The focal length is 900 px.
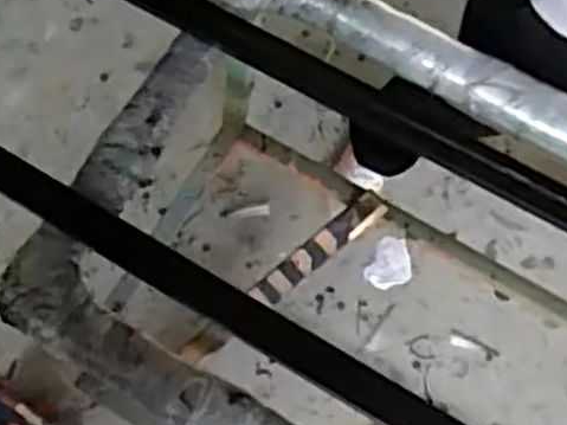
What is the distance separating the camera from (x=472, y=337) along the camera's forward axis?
5.778 ft

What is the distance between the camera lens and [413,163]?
180.3 cm

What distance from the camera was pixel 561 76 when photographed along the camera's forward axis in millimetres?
1084

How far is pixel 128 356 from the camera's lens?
2.835 ft

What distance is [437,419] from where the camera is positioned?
0.877 m

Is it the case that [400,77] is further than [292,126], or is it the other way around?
[292,126]

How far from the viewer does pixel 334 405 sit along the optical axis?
5.304ft

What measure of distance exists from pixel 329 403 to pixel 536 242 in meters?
0.554

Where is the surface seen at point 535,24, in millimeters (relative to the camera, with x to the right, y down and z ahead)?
(281, -211, 1032)

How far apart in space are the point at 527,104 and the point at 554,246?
2.902 ft

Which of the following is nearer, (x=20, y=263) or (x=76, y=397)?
(x=20, y=263)

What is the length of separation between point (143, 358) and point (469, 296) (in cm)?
103.9

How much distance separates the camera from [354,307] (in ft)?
5.758

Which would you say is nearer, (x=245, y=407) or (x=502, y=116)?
(x=245, y=407)

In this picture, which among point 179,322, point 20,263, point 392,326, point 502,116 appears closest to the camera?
point 20,263

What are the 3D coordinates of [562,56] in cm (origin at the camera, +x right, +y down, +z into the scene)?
(31.6, -17.9, 105.6)

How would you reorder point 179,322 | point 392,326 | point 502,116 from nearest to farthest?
1. point 502,116
2. point 179,322
3. point 392,326

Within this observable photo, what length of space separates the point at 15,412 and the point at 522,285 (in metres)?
0.856

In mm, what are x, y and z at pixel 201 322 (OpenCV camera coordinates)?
(-138, 186, 1525)

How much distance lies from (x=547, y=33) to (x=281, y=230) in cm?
83.7

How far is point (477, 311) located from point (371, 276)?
0.694 feet

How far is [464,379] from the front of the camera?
1737mm

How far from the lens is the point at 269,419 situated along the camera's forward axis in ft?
2.893
